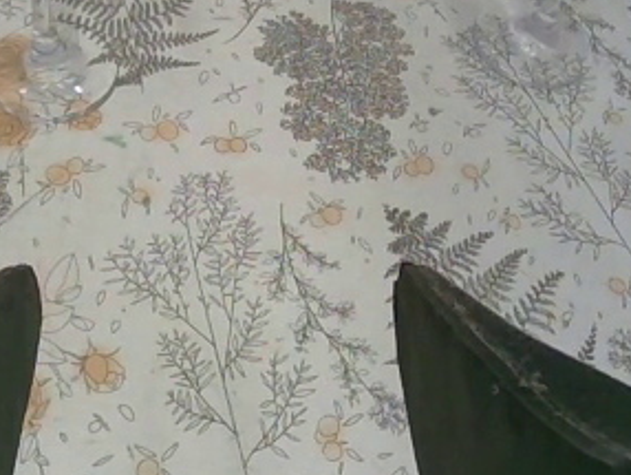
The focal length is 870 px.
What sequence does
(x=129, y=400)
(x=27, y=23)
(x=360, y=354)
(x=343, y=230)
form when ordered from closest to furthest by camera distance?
(x=129, y=400), (x=360, y=354), (x=343, y=230), (x=27, y=23)

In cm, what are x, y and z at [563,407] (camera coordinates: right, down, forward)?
(2.4, 1.7, 9.0)

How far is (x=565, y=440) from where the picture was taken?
81mm

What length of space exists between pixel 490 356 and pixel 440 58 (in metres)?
0.410

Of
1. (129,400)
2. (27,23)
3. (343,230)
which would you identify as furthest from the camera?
(27,23)

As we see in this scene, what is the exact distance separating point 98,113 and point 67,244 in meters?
0.079

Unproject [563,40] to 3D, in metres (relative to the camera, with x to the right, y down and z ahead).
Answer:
(0.142, -0.114, 0.511)

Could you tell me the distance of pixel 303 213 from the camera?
0.426 m

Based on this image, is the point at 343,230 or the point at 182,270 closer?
the point at 182,270

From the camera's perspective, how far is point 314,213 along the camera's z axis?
0.427m

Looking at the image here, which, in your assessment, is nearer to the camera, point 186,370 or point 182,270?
point 186,370

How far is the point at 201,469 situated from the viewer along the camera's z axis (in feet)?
1.162

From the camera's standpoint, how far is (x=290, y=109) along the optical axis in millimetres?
459

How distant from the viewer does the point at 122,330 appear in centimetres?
37.9

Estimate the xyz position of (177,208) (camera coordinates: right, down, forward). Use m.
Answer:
(-0.067, -0.014, 0.416)

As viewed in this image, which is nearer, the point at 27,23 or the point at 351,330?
the point at 351,330

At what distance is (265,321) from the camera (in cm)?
39.2

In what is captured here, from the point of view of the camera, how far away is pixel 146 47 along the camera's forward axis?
467 mm

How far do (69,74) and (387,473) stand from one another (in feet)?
0.830

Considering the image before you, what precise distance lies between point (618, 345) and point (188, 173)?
0.710ft

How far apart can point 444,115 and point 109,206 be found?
0.611ft

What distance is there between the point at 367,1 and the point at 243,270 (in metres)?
0.199

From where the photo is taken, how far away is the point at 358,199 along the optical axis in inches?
17.14
